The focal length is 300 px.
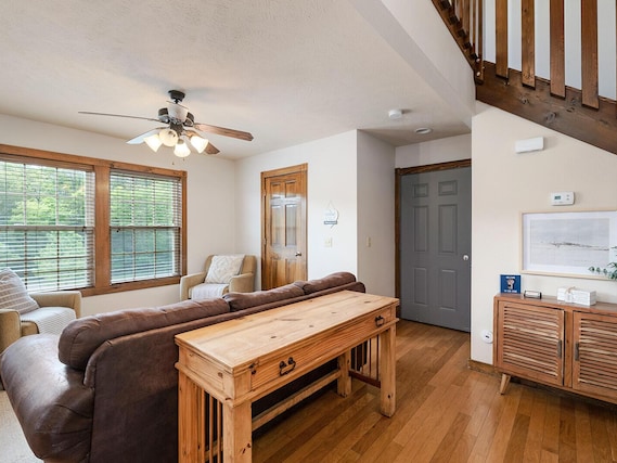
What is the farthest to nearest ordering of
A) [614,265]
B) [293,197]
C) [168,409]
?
[293,197] > [614,265] > [168,409]

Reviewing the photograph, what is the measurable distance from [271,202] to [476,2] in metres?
3.24

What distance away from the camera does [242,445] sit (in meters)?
1.20

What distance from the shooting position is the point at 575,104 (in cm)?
221

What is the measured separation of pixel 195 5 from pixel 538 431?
3223 mm

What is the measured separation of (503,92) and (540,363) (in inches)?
86.8

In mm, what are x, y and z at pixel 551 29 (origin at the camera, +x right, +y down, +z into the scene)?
(1922, -1594, 2279)

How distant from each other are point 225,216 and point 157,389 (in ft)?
12.5

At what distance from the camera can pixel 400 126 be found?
331 cm

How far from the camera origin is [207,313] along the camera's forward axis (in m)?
1.65

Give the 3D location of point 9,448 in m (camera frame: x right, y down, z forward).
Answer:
(-1.73, 1.26, 1.81)

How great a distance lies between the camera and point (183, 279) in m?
4.30

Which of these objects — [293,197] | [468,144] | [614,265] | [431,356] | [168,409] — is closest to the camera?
[168,409]

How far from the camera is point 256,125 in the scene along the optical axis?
3356 millimetres

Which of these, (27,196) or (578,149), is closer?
(578,149)

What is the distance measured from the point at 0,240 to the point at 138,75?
2496 millimetres

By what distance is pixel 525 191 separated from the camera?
2419 millimetres

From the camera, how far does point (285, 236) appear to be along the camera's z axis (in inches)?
168

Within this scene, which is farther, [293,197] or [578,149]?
[293,197]

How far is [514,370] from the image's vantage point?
2231mm

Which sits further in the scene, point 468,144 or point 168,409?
point 468,144

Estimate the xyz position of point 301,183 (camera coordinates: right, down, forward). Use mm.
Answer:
(-79, -644, 4038)

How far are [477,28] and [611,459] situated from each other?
3.56 meters
